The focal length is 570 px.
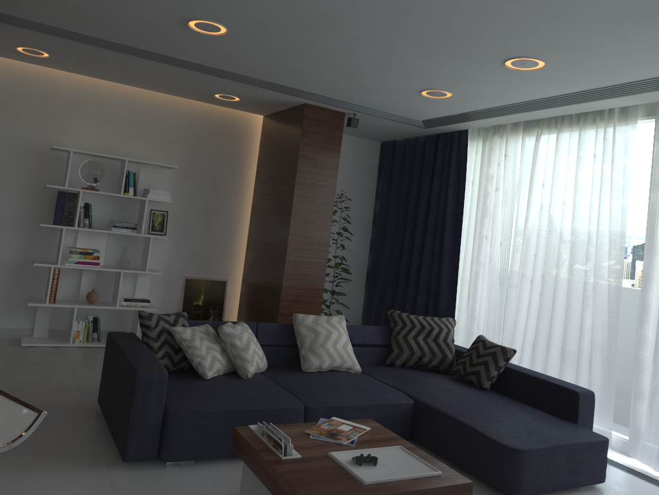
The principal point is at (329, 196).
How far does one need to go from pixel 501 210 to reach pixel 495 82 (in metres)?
1.67

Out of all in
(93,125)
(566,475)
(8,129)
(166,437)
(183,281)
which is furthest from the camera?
(183,281)

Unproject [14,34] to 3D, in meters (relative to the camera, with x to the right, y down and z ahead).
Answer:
(-2.42, -1.25, 4.37)

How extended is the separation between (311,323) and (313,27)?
216 centimetres

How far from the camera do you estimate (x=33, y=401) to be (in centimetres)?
374

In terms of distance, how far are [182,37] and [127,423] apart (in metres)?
2.48

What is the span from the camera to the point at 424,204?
624 cm

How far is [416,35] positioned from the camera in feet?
11.1

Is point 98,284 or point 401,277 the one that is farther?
point 401,277

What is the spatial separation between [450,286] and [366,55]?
2.84 meters

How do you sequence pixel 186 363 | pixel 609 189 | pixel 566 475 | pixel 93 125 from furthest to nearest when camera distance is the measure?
1. pixel 93 125
2. pixel 609 189
3. pixel 186 363
4. pixel 566 475

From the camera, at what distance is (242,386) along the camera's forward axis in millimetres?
3546

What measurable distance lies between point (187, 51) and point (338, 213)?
3.13 m

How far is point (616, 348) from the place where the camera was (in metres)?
4.21

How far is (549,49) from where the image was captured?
11.0ft

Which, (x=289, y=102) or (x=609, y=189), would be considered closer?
(x=609, y=189)

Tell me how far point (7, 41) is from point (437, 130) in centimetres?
405

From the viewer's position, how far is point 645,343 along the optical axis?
400 cm

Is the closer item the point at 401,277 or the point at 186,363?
the point at 186,363

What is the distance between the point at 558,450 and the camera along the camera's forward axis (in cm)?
323

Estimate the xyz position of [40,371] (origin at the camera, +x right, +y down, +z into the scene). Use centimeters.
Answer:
(-224, 135, 441)

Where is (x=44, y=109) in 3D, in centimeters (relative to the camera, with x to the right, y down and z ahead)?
(-272, -83, 542)

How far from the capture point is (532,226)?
198 inches
